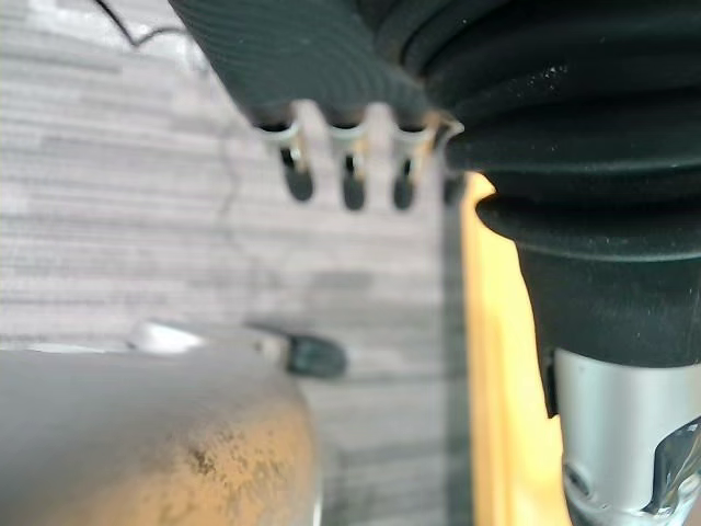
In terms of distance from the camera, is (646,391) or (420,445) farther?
(420,445)

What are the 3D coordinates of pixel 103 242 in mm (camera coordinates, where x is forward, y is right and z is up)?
(497, -386, 44)

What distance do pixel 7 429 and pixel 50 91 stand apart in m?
0.69

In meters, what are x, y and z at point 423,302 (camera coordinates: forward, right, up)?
(0.625, 0.119, -0.058)

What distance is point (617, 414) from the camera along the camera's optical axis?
0.07 m

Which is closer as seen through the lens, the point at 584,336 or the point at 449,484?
the point at 584,336

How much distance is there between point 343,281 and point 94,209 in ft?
1.31

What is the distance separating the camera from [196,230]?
53.9 cm

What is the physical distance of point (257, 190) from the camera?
0.58m

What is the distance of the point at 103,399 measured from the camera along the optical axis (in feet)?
0.27

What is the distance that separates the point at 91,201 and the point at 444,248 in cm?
60.2

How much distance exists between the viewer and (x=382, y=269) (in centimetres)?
61.6

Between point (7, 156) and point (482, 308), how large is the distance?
0.73 m

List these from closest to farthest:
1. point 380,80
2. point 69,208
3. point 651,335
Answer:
point 651,335, point 380,80, point 69,208

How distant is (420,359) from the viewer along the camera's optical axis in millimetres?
600

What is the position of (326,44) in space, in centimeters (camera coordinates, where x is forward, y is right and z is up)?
(8.0, -0.8, 5.5)

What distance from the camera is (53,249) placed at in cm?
47.7

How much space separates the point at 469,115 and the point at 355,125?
0.239 ft

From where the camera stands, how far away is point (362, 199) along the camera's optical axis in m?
0.20

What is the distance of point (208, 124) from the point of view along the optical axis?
581 millimetres

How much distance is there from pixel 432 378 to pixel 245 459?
55.0 centimetres

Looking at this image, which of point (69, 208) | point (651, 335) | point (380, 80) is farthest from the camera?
point (69, 208)

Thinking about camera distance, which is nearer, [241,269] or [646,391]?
[646,391]
